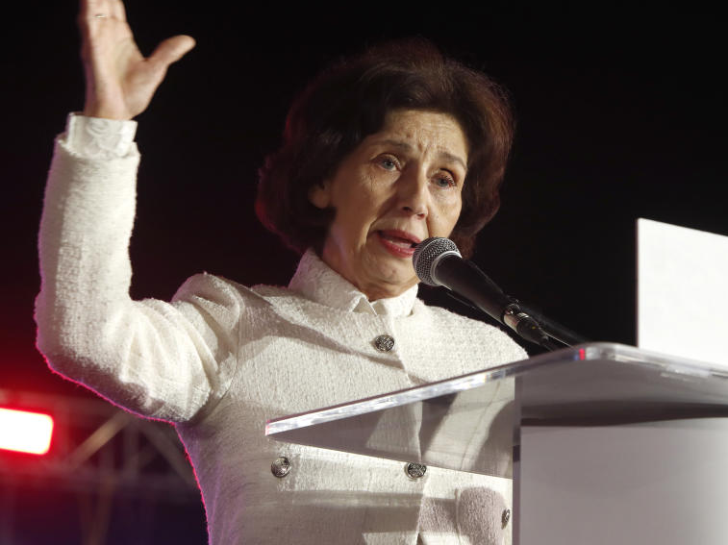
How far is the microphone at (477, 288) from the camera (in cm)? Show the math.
Edges: (426, 239), (550, 350)
True span across the view ≈ 18.1 cm
Span in the image = √((550 - 426)² + (350 - 239)²) = 166 px
Focal length ≈ 3330 px
Distance = focal length · true span / span in the image = 3330 · 18.1 / 166 = 363.1 cm
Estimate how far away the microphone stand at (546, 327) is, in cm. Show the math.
Edges: (446, 289), (559, 349)
True span across the view ≈ 13.5 cm
Span in the image = √((559 - 446)² + (349 - 289)²) = 128 px
Distance = focal length · true span / span in the image = 3330 · 13.5 / 128 = 351.2 cm
